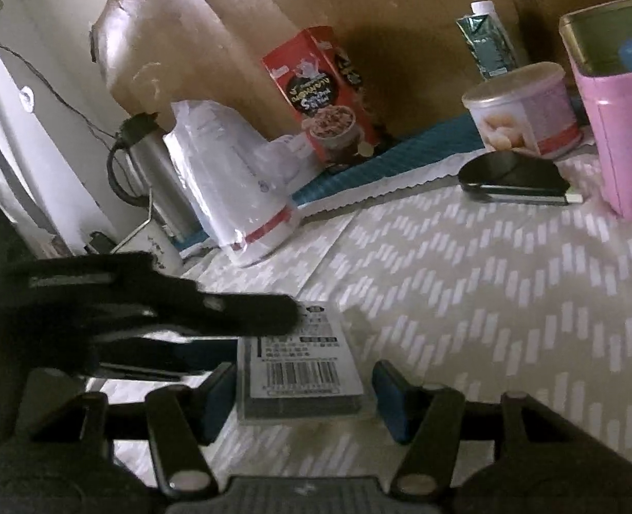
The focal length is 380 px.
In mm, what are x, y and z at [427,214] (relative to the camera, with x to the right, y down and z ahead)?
(76, -30, 253)

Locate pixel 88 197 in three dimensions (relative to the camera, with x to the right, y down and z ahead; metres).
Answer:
(-0.548, -0.151, 0.799)

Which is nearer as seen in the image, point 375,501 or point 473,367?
point 375,501

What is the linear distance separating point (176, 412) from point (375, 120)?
46.6 centimetres

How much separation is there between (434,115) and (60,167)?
0.837 m

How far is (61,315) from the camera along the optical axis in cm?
10.5

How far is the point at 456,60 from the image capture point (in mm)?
439

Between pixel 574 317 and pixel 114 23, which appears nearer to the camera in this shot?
pixel 574 317

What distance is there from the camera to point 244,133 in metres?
0.351

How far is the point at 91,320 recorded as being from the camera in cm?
11.0

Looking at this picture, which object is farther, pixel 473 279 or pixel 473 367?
pixel 473 279

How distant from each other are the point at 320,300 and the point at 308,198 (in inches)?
9.55

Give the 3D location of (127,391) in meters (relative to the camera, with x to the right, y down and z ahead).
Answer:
(-0.167, 0.117, 0.294)

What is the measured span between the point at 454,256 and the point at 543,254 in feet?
0.170

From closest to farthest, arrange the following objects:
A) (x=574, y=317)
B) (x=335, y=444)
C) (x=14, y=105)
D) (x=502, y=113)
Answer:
1. (x=574, y=317)
2. (x=335, y=444)
3. (x=502, y=113)
4. (x=14, y=105)

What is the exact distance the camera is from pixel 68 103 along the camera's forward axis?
29.21 inches

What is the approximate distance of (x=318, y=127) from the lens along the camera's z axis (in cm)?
47.8

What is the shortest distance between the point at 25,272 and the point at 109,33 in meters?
0.795

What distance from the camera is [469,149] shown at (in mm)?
305

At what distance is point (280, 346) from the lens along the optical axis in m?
0.128

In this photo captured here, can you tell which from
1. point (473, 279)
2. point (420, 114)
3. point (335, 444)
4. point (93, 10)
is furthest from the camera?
point (93, 10)

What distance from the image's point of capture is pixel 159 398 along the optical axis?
0.081 metres

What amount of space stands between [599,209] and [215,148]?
0.304 metres
